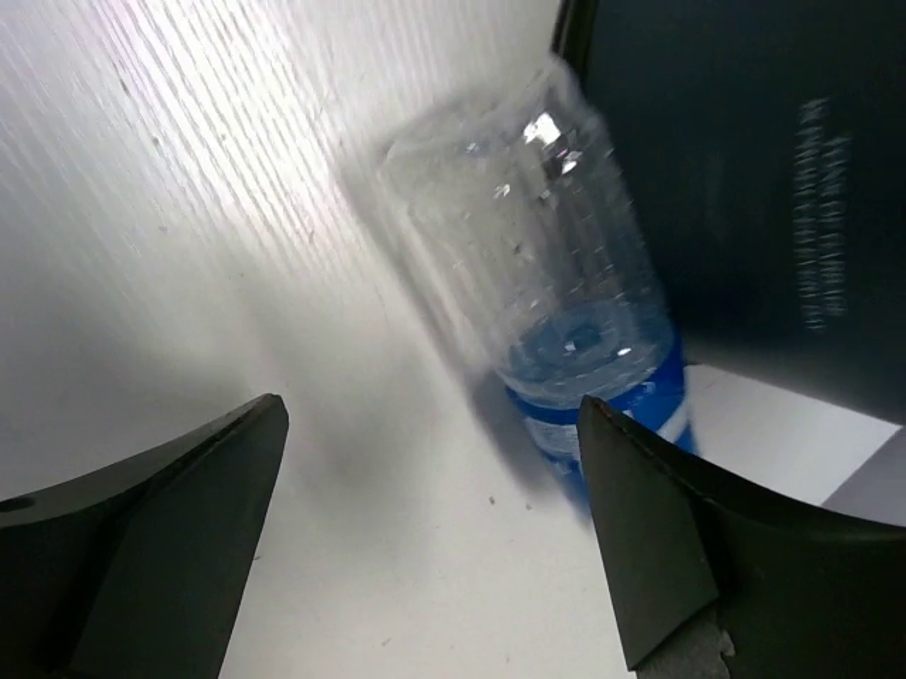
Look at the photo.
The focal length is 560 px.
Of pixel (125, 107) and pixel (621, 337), pixel (125, 107) is lower.
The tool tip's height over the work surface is 5 cm.
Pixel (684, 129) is 6 cm above the work surface.
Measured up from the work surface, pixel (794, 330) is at 9 cm.
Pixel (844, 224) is 10 cm above the work surface.
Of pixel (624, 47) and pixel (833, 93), pixel (624, 47) is lower.
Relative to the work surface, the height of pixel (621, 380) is 6 cm.
